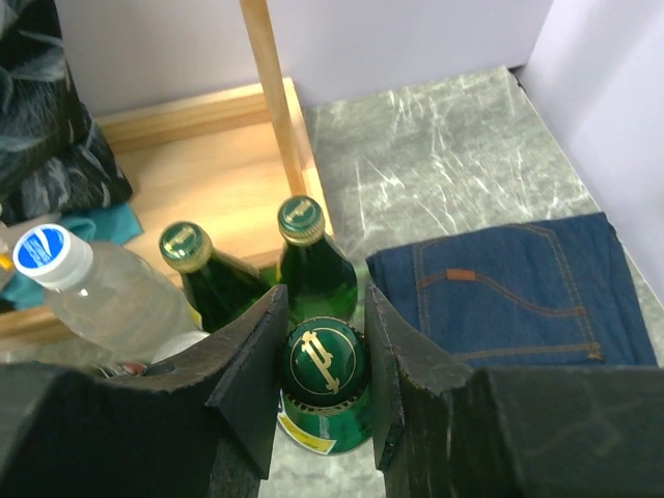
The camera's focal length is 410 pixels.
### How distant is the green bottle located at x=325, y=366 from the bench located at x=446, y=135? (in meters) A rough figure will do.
Looks like 0.44m.

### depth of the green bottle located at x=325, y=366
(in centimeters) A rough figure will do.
11cm from the camera.

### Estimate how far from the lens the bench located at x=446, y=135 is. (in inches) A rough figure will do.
Looks like 20in.

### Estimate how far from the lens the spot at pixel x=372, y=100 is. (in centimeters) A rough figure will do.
Estimated at 53cm.

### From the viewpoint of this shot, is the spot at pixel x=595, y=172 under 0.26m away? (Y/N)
N

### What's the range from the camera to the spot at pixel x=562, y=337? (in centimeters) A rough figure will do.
About 36cm from the camera.

